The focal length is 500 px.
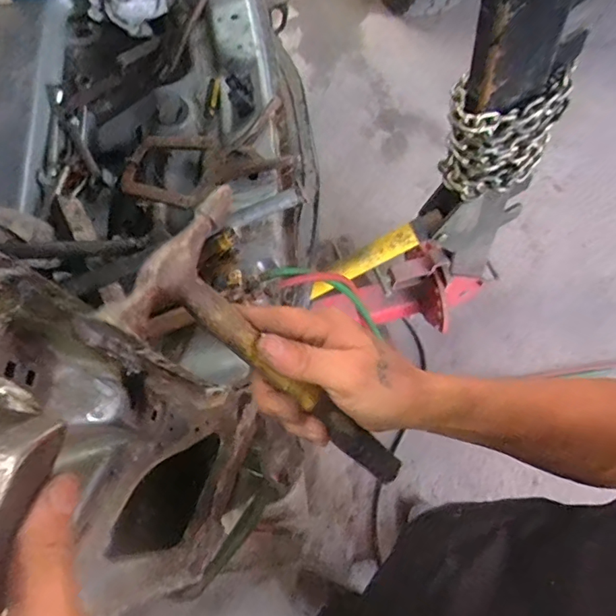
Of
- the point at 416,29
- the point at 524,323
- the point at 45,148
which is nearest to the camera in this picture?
the point at 45,148

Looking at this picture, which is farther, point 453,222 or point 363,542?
point 363,542

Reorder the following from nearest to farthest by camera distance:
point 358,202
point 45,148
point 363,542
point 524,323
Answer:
point 45,148, point 363,542, point 524,323, point 358,202

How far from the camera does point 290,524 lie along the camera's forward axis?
1.29 m

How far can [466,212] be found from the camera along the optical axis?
3.391ft

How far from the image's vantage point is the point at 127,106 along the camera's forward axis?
3.283 ft

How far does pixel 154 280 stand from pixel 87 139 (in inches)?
32.82

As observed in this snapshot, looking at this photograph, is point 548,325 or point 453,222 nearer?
point 453,222

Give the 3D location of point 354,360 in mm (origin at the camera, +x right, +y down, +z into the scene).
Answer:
(30, 33, 314)

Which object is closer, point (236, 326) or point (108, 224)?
point (236, 326)

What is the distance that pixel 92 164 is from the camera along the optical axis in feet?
3.10

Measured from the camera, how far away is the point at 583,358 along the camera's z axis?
154.1 cm

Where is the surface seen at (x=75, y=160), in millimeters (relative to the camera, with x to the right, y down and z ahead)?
(-442, -281, 942)

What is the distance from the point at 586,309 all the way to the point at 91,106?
152.2 centimetres

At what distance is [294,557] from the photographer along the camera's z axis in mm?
1281

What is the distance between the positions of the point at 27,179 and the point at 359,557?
1157mm

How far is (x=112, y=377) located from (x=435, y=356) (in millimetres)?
1234

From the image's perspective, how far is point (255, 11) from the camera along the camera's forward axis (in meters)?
0.97

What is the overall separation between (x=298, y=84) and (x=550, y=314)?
1.10m

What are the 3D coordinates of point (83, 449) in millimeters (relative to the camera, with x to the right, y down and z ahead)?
(-185, 116, 409)

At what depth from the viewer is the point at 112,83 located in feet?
3.37

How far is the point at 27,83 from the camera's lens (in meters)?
1.00

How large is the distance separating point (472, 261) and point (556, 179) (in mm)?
722
